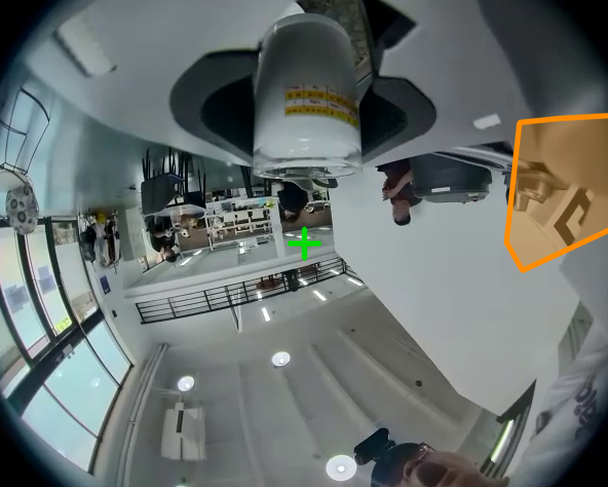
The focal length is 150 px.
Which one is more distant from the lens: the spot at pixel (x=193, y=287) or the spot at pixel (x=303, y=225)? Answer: the spot at pixel (x=303, y=225)
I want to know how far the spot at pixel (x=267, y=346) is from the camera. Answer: about 4.74 m
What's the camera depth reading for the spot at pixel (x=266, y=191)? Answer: about 2.41 m
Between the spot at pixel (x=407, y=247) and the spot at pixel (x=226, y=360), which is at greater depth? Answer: the spot at pixel (x=226, y=360)
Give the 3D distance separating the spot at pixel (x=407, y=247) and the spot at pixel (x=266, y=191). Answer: about 2.24 m
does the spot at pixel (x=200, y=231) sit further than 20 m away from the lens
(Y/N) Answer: N
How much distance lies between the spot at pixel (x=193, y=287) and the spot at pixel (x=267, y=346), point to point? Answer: about 3.12 m
